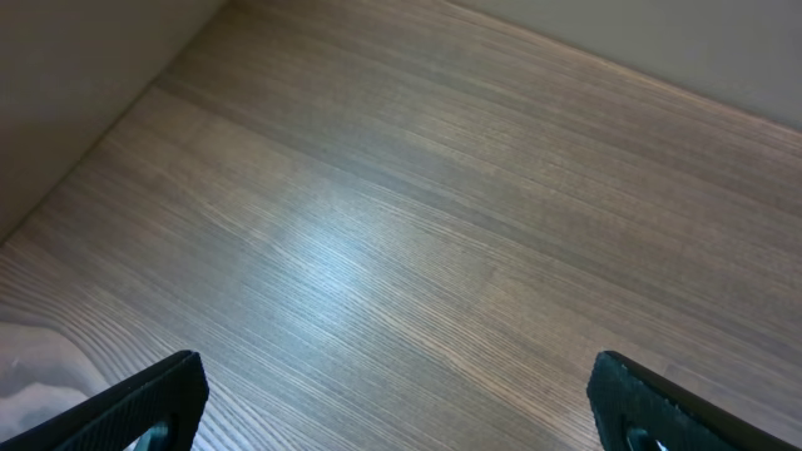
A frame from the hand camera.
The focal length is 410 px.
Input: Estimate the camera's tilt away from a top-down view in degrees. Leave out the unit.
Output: 22
